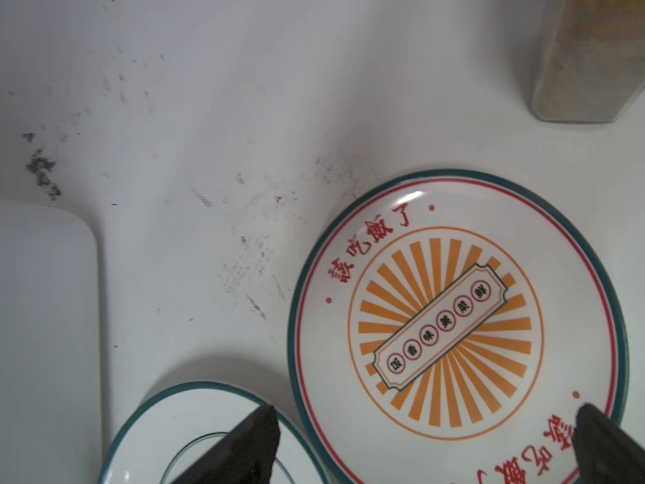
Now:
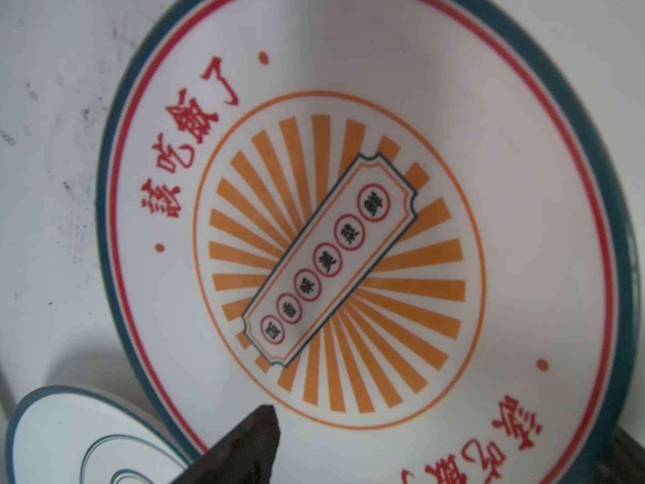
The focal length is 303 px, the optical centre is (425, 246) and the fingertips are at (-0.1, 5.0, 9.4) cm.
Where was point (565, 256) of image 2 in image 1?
[590, 332]
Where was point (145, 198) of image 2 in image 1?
[331, 268]
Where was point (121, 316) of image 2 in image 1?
[293, 342]
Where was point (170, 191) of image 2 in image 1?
[347, 266]
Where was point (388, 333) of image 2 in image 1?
[479, 371]
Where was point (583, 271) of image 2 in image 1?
[600, 341]
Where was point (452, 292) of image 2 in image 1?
[523, 348]
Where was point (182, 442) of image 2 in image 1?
[315, 441]
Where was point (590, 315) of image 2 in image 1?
[603, 366]
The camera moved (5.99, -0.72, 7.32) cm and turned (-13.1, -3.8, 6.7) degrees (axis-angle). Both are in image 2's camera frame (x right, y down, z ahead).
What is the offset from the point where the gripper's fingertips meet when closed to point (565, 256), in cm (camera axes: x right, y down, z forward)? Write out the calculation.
In image 1: (590, 332)
Lens distortion: small
Without the rotation = (590, 332) rotated by (13.1, 3.8, -6.7) degrees = (616, 242)
Shift in x = 616 - 565 = 51 px
Pixels from centre = 616 - 425 = 191 px
Depth = (focal length * move right - pixels from centre * move ahead) / shift = (303 * 5.99 - 191 * 7.32) / 51 = (1814.97 - 1398.12) / 51 = 416.85 / 51 = 8.2 cm
Right of the camera = (x - centre x) * depth / focal length = (565 - 425) * 8.2 / 303 = 3.8 cm
Down from the camera = (y - centre y) * depth / focal length = (256 - 246) * 8.2 / 303 = 0.3 cm
Offset = (right, down, depth) - fingertips = (3.8, 0.3, 8.2) - (-0.1, 5.0, 9.4) = (3.9, -4.7, -1.2) cm
Would closing now pinch that exact spot? no
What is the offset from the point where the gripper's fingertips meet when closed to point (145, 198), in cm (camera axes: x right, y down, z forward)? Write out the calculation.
In image 1: (331, 268)
Lens distortion: small
Without the rotation = (331, 268) rotated by (13.1, 3.8, -6.7) degrees = (351, 208)
Shift in x = 351 - 145 = 206 px
Pixels from centre = 351 - 425 = -74 px
Depth = (focal length * move right - pixels from centre * move ahead) / shift = (303 * 5.99 - (-74) * 7.32) / 206 = (1814.97 - (-541.68)) / 206 = 2356.65 / 206 = 11.4 cm
Right of the camera = (x - centre x) * depth / focal length = (145 - 425) * 11.4 / 303 = -10.5 cm
Down from the camera = (y - centre y) * depth / focal length = (198 - 246) * 11.4 / 303 = -1.8 cm
Offset = (right, down, depth) - fingertips = (-10.5, -1.8, 11.4) - (-0.1, 5.0, 9.4) = (-10.4, -6.8, 2.0) cm
Would closing now pinch that exact spot? no
